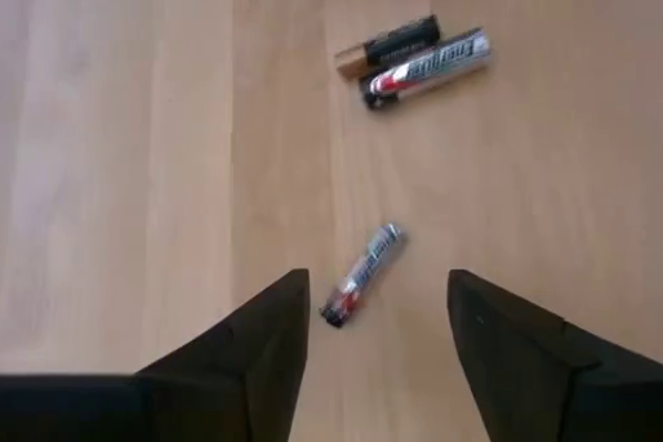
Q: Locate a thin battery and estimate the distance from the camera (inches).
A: (364, 273), 6.1 inches
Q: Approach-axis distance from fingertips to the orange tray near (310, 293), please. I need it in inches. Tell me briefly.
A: I don't see an orange tray.
